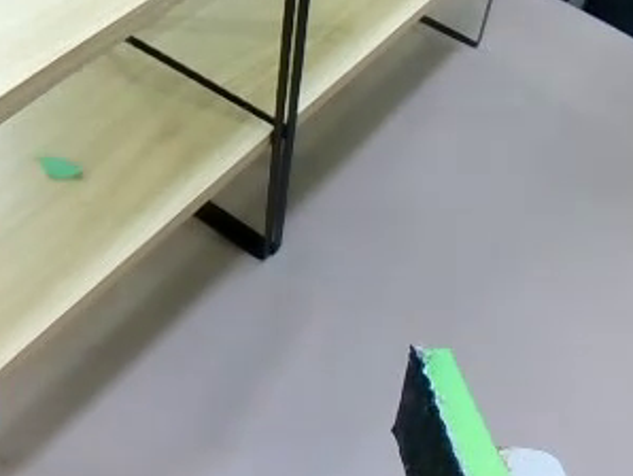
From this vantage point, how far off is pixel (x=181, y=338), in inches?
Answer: Maybe 24.6 in.
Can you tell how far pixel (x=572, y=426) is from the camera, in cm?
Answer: Depth: 61.7 cm.
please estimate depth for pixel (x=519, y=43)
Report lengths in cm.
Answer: Around 91.8 cm.
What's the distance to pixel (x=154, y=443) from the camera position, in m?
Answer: 0.566 m from the camera.
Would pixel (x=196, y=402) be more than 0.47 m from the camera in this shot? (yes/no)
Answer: yes
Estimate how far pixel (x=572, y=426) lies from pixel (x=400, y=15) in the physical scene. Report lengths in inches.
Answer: Close to 15.0 in.
